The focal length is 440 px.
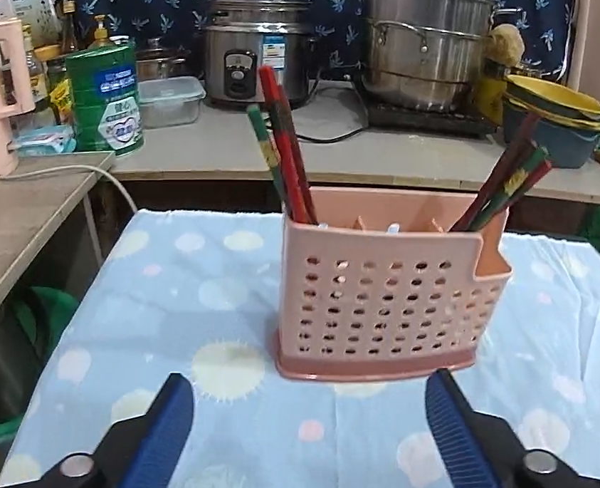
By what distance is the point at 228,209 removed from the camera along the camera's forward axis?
70.9cm

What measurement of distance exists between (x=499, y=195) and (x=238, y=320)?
254mm

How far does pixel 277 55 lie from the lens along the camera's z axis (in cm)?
85.6

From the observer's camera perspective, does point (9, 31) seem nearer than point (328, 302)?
No

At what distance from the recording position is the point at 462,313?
333mm

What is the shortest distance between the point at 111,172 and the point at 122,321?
352mm

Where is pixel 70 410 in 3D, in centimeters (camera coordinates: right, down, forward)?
(-18.5, 13.2, 29.9)

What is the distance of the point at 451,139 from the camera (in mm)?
840

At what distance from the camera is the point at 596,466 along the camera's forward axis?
26.6cm

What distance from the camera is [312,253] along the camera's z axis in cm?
28.9

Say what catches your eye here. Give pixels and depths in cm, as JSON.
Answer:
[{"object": "pink utensil basket", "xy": [381, 308], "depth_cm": 31.7}]

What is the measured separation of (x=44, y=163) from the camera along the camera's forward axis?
0.616m

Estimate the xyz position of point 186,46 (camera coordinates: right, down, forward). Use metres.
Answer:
(-0.321, -0.560, 1.125)

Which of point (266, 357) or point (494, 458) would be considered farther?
point (266, 357)

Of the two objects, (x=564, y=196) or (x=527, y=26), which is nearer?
(x=564, y=196)

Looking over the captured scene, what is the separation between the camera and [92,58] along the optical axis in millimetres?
600

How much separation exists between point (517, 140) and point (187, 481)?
31.8 centimetres

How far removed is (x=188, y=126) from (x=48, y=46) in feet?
1.706
